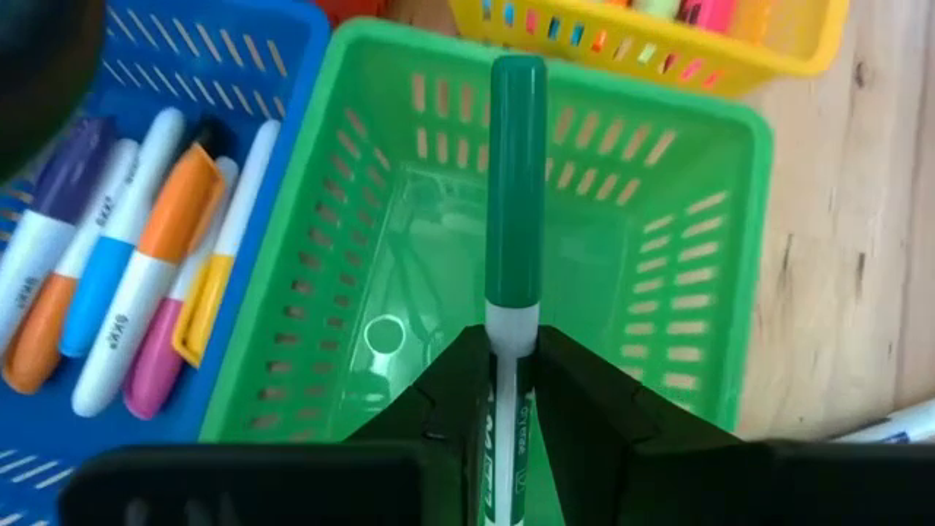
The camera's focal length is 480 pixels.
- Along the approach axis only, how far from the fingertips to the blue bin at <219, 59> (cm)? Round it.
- 6 centimetres.
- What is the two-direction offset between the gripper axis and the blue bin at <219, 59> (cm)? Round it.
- Left: 9 centimetres, up: 7 centimetres.
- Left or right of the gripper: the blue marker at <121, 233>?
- Left.
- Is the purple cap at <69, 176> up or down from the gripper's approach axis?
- Up.
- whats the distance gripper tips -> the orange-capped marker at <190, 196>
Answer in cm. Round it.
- 11 centimetres.
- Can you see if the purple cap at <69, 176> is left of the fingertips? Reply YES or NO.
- YES.
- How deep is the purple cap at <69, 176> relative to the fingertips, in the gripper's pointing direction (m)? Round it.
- 0.06 metres.
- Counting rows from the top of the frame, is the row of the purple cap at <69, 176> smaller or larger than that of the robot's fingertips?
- Smaller.
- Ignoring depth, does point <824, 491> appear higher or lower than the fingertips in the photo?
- Lower.
